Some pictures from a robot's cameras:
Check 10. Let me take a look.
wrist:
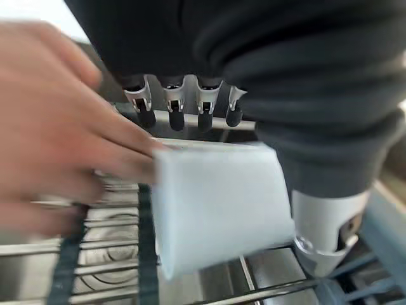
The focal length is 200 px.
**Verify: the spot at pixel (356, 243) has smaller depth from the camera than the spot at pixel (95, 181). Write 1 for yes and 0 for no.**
0

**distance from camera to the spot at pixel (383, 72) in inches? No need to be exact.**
2 inches

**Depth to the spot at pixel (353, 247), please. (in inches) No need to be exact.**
6 inches

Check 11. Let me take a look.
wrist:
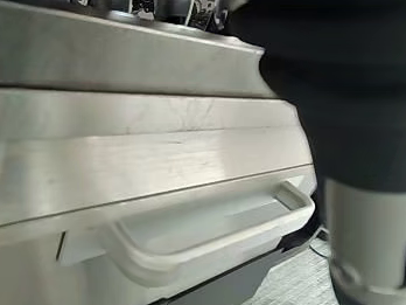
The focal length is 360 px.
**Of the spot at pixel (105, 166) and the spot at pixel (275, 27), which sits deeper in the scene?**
the spot at pixel (105, 166)

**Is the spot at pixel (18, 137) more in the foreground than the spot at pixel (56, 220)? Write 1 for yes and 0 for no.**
1

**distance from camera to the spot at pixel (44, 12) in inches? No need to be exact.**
3 inches

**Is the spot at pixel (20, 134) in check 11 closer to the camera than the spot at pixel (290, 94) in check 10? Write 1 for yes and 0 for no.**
0

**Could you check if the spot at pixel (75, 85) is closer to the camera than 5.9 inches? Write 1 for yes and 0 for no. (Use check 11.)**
1

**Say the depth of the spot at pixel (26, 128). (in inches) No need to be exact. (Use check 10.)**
3 inches

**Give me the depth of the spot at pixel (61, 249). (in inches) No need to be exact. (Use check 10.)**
4 inches

